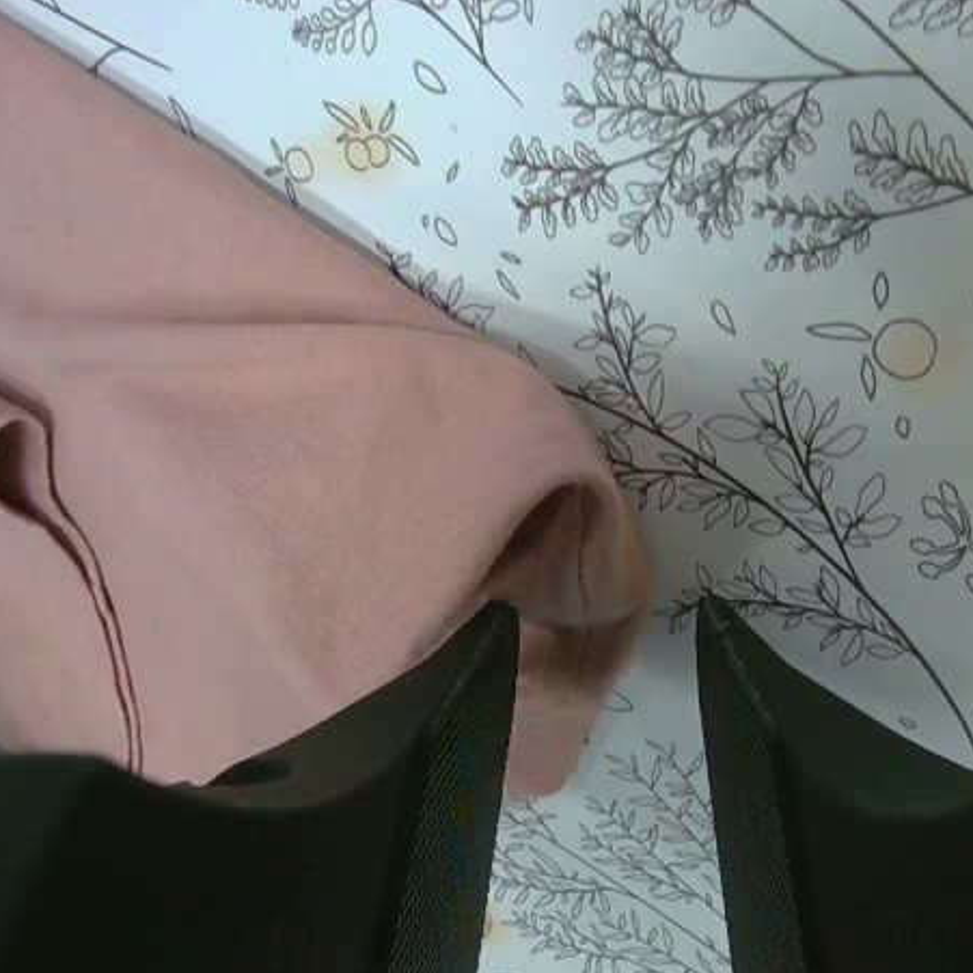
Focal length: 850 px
Lateral shift needed to align the end effector with the pink cloth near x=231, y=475? (Unit: centimetres) Digits only. Positive means right.
-7.2
Along the gripper's forward direction, how far do the fingertips have left to the pink cloth? (Unit: centimetres) Digits only.
2.7
